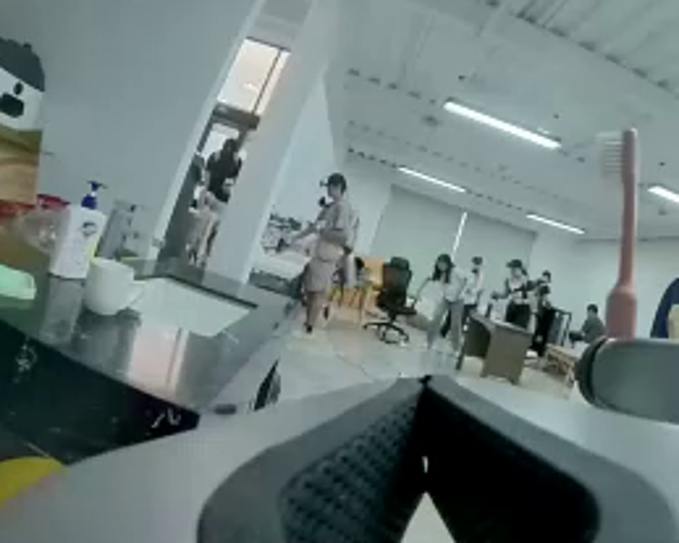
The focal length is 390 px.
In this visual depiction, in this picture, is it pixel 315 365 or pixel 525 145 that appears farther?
pixel 525 145

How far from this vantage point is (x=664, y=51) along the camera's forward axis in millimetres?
1702

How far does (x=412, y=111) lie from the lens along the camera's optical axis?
12.525 ft

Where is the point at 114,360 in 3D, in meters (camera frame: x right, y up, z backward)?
(-0.291, -0.120, -0.502)

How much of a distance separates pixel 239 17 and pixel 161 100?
513 mm

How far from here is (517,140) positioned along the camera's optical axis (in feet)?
11.352

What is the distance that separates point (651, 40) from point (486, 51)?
119.9 centimetres

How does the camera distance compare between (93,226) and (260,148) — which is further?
(260,148)

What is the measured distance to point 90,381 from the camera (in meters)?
0.451

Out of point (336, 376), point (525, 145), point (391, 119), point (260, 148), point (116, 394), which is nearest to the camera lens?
point (116, 394)

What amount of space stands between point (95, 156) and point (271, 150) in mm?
1090

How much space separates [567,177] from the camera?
3.730 meters

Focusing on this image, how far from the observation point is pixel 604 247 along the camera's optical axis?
13.841ft

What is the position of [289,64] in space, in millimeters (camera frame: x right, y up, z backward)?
(-368, 1337, -2390)

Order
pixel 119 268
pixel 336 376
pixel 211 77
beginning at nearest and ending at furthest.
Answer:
pixel 119 268 → pixel 211 77 → pixel 336 376

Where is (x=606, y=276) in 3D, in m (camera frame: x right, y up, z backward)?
(3.257, -0.171, -4.196)

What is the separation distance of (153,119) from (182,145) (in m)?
0.178

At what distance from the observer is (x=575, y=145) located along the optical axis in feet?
10.914

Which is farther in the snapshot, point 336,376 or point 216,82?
point 336,376

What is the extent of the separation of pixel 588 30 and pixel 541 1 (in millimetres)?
385

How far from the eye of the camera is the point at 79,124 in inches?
61.42

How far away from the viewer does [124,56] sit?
1.545m

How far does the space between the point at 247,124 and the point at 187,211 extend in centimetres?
492.9
